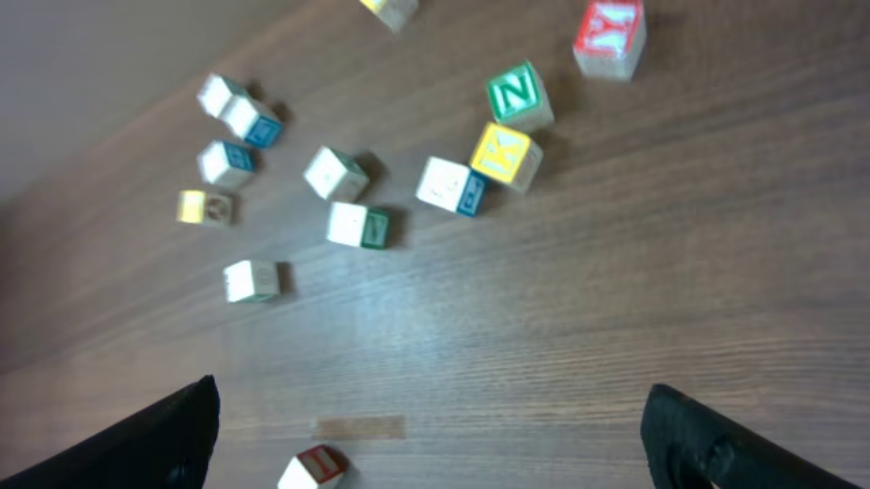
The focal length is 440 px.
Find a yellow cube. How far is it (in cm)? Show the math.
Pixel: (509, 155)
Opposite edges: (478, 143), (537, 169)
Size in pixels = sqrt((537 - 478)^2 + (169 - 143)^2) = 64 px
Physical size ≈ 4.1 cm
Depth = focal length * physical size / size in pixels = 440 * 4.1 / 64 = 28.2 cm
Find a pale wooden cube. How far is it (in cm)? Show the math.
Pixel: (336, 177)
Opposite edges: (311, 161), (360, 193)
Size in pixels = sqrt((360 - 311)^2 + (193 - 161)^2) = 59 px
Physical size ≈ 4.5 cm
Depth = focal length * physical size / size in pixels = 440 * 4.5 / 59 = 33.6 cm
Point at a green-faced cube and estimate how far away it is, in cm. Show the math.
Pixel: (518, 94)
Opposite edges: (493, 108), (544, 91)
Size in pixels = sqrt((544 - 493)^2 + (108 - 91)^2) = 54 px
Physical size ≈ 3.2 cm
Depth = focal length * physical size / size in pixels = 440 * 3.2 / 54 = 26.1 cm
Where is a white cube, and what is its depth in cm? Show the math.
Pixel: (252, 276)
Opposite edges: (226, 281), (277, 281)
Size in pixels = 277 - 226 = 51 px
Physical size ≈ 4.3 cm
Depth = focal length * physical size / size in pixels = 440 * 4.3 / 51 = 37.1 cm
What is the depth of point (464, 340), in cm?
29.9
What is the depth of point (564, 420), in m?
0.26
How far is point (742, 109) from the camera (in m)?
0.23
